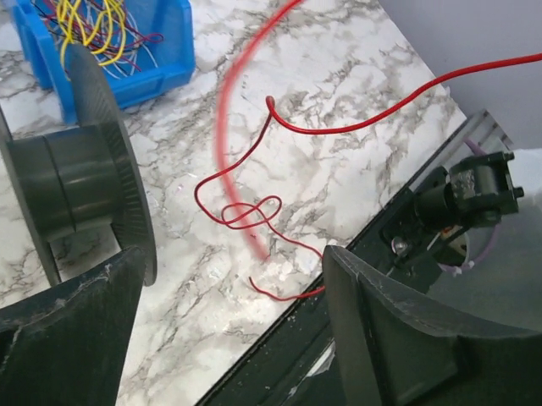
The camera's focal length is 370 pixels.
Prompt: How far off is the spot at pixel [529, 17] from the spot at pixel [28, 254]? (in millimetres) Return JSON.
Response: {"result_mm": 797}

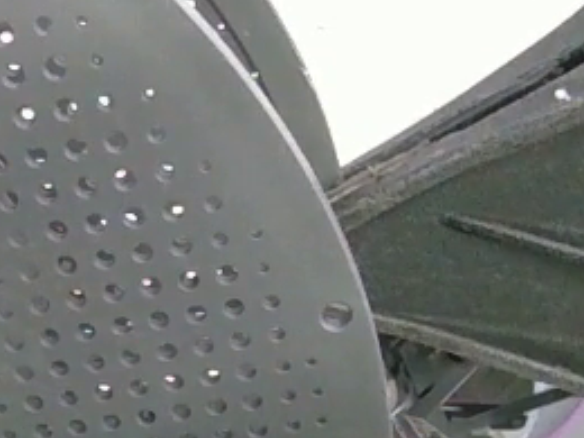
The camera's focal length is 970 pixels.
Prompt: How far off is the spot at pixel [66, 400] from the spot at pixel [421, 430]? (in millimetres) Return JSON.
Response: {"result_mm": 49}

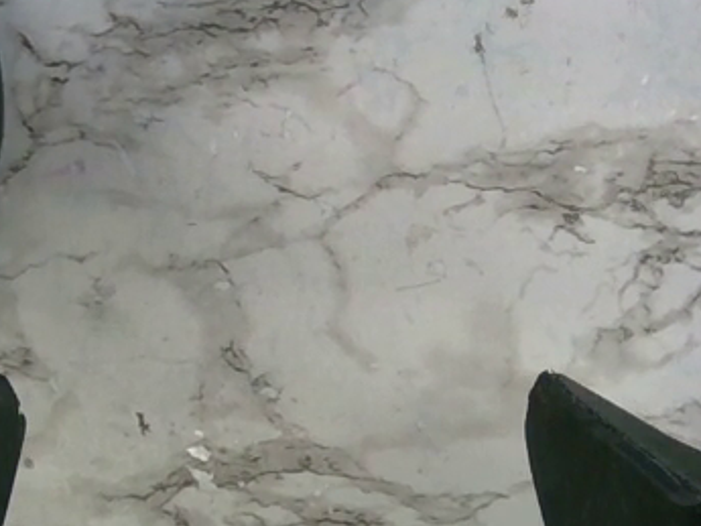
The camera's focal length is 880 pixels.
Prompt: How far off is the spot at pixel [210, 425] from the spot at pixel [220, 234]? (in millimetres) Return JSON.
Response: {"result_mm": 76}

